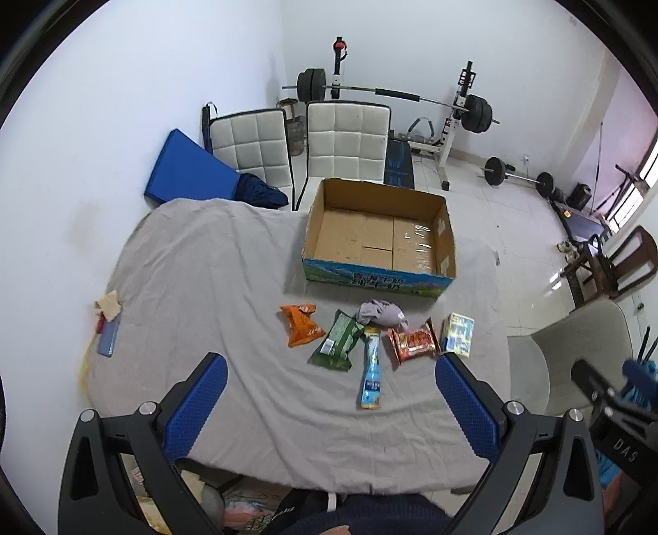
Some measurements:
How far do you reckon the surface at <366, 391> is from the surface at <393, 228>? Answer in mm. Reply in plain English.

~420 millimetres

Where along the depth axis is the surface at <257, 147>, counting from the camera? Answer in mm. Reply in plain English.

1002 millimetres, roughly.

Depth-wise, which is further back, the surface at <506, 222> or the surface at <393, 228>? Reply in plain English.

The surface at <506, 222> lies farther out.

Estimate the camera's range to the surface at <539, 196>. Answer in mm. Reply in plain English.

1906 millimetres, roughly.

camera to the surface at <294, 228> distance pls
Answer in mm. Reply in plain English.

Depth: 651 millimetres.

At what distance from the camera does the surface at <389, 82> appear? Answer in mm. Reply in plain English.

It's roughly 1543 millimetres from the lens.

What's the length of the vector from the surface at <294, 228> to the surface at <389, 82>? Answer in mm. Reply in plain English.

It comes to 1791 millimetres.

In this picture, how far from the camera is the surface at <366, 391>? Answer in mm. Reply in plain English.

Roughly 443 millimetres from the viewpoint.

